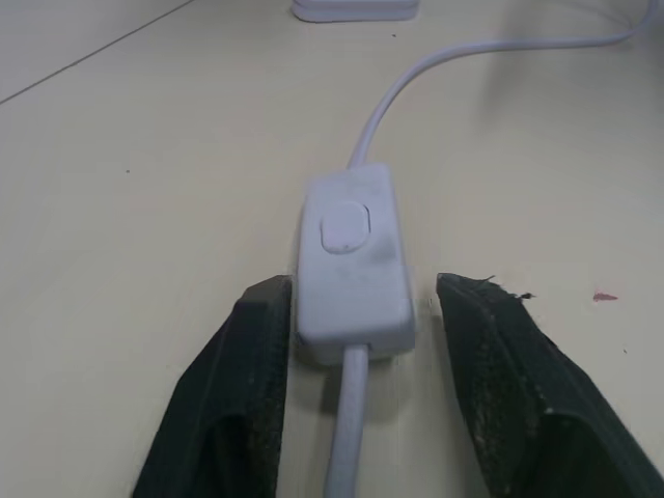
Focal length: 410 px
**Question:** In this picture, how far from the camera is the point at (505, 85)?
**Answer:** I'd estimate 17.8 centimeters.

**Question:** Along the viewing direction, how far away is the white inline switch?
**Answer:** I'd say 9.5 centimeters.

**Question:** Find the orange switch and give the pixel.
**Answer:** I don't see any orange switch in this image.

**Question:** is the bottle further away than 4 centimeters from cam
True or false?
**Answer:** I can't see the bottle here.

